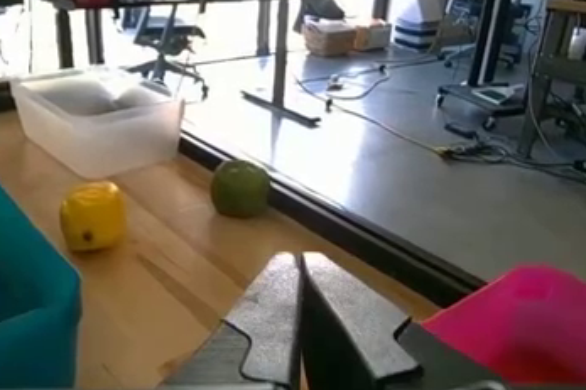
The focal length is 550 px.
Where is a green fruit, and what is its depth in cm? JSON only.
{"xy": [242, 181], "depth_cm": 46.4}
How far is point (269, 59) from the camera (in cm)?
450.0
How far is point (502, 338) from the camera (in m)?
0.30
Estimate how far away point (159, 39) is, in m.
3.54
